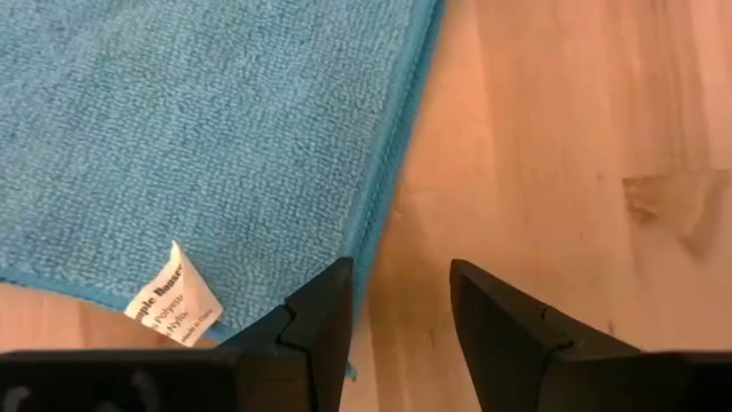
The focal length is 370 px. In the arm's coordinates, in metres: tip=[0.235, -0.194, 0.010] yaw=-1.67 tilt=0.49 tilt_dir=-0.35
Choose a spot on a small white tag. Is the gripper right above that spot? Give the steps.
Small white tag: at (174, 296)
Spot straight below the gripper: (397, 272)
Error right in the image ~ -0.065 m
Error up in the image ~ -0.006 m
Image right, in the arm's axes = (cos(yaw), sin(yaw)) = (cos(-1.67), sin(-1.67)) = (-0.099, -0.995)
Image up, in the arm's axes = (-sin(yaw), cos(yaw)) = (0.995, -0.099)
Move = error right * image right + error up * image up = -0.065 * (-0.099, -0.995) + (-0.006) * (0.995, -0.099) = (0.000, 0.065) m
Goal = tip + move = (0.235, -0.194) + (0.000, 0.065) = (0.235, -0.129) m
Distance to move = sqrt(0.000**2 + 0.065**2) = 0.065 m
Lined up (within 0.02 m)? 0.065 >= 0.02, so no
